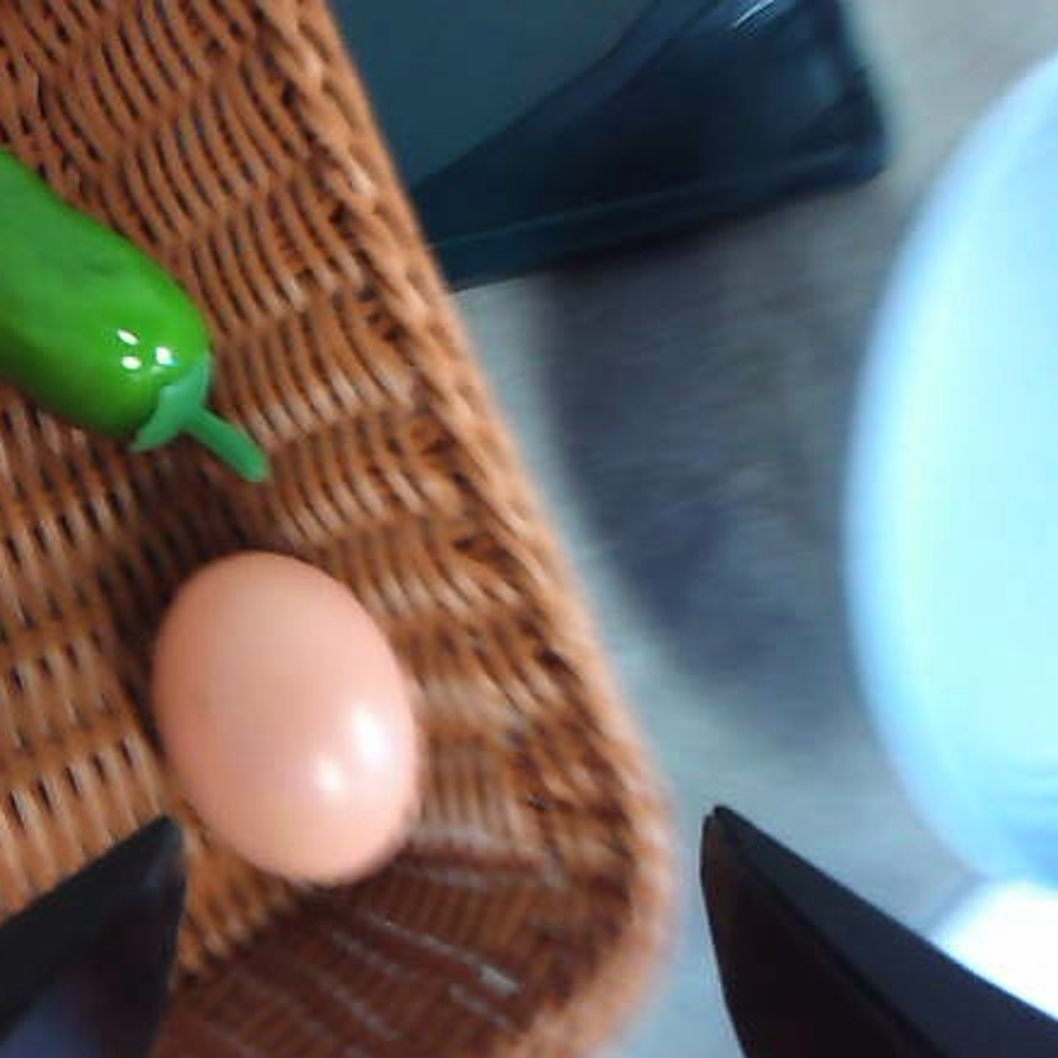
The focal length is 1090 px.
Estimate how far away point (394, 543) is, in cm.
21.1
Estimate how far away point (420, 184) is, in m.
0.275
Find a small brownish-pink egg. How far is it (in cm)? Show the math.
Location: (280, 697)
Edges: (223, 559), (351, 879)
Span in pixels = √((351 − 223)² + (879 − 559)²) = 345 px
Real span ≈ 6.2 cm
Distance = focal length × real span / span in pixels = 1090 × 6.2 / 345 = 19.6 cm
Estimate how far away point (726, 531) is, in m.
0.313
